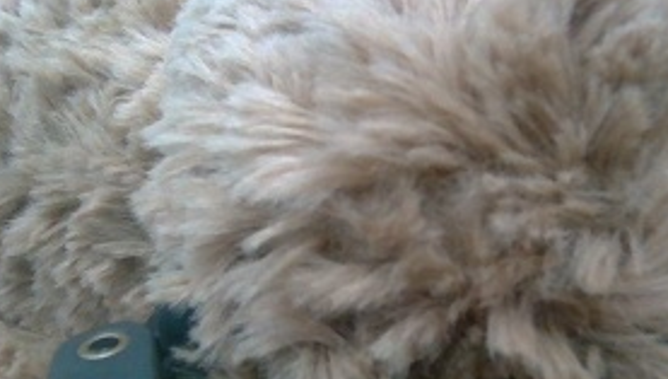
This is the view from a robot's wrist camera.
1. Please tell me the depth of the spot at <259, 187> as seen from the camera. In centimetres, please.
It's roughly 7.3 cm from the lens.
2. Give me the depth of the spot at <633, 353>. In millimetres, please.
Close to 60 mm.
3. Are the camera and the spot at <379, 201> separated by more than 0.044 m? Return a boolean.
true
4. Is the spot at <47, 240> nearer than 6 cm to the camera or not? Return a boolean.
false
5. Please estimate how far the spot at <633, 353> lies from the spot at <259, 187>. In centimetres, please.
My estimate is 5.2 cm.
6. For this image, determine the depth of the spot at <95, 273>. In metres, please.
Around 0.104 m.
